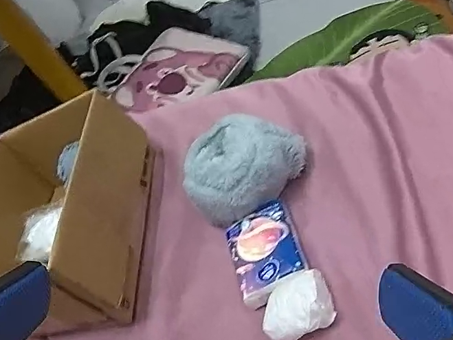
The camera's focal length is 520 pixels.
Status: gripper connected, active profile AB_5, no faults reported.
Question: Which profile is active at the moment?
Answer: The active profile is AB_5.

Question: Tell me the width of the small white wad near 298,304 in the real world. (Unit: mm) No need to be exact.
Answer: 51 millimetres

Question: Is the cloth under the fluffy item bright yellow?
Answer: No, the cloth is pink.

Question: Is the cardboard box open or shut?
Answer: Open

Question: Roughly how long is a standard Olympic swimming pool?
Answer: 50 metres

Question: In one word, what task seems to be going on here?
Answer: Packing

